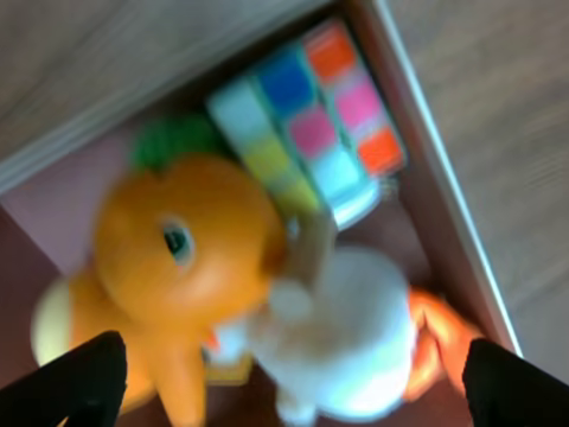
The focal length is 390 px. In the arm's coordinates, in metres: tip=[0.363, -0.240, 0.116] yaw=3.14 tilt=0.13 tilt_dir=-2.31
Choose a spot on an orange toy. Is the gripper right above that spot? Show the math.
Orange toy: pixel (190, 248)
Where the gripper would land: (289, 287)
Error right in the image ~ -0.028 m
Error up in the image ~ 0.017 m
Image right, in the arm's axes = (cos(yaw), sin(yaw)) = (cos(3.14), sin(3.14)) = (-1.000, 0.002)
Image up, in the arm's axes = (-sin(yaw), cos(yaw)) = (-0.002, -1.000)
Move = error right * image right + error up * image up = -0.028 * (-1.000, 0.002) + 0.017 * (-0.002, -1.000) = (0.028, -0.017) m
Target = tip + move = (0.363, -0.240) + (0.028, -0.017) = (0.391, -0.257) m
Length of the move = sqrt(0.028**2 + (-0.017)**2) = 0.033 m
Lined up (within 0.02 m)? 0.033 >= 0.02, so no
